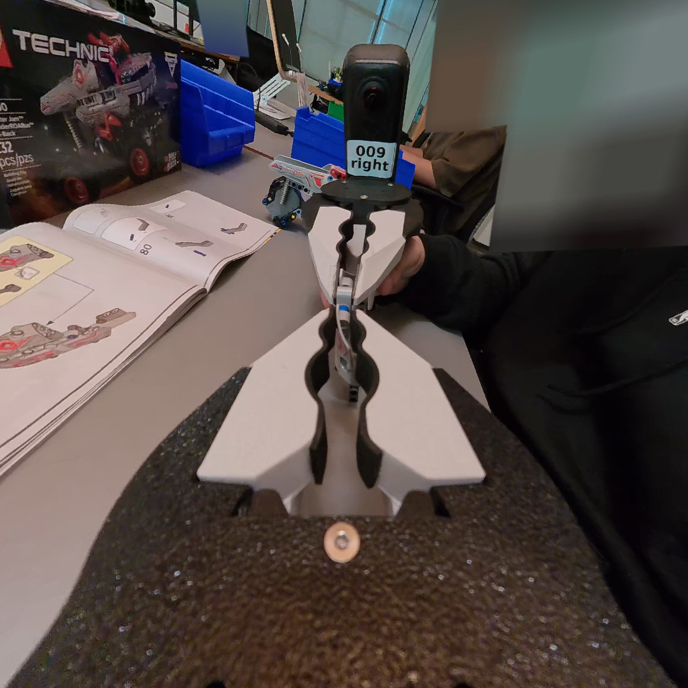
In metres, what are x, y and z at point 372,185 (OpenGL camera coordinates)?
(0.025, 0.136, -0.247)

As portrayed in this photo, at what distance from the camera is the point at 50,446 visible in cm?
13.9

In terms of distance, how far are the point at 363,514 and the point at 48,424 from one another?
0.170 metres

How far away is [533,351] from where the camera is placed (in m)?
0.293

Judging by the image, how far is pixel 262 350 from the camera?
0.231 meters

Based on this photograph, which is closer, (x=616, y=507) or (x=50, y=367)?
(x=50, y=367)

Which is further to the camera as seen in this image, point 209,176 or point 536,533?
point 209,176

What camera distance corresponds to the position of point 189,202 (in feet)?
1.188

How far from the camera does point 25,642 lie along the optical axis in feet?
0.322

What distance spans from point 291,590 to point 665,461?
264 millimetres

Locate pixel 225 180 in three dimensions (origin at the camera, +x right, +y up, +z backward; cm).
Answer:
(-18.9, 26.1, -46.1)

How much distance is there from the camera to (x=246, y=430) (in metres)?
0.075

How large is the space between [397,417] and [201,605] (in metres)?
0.054

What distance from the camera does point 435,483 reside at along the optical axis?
0.063 m

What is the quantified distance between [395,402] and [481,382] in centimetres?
28.4

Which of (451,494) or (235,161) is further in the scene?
(235,161)

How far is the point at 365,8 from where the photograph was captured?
464.1cm
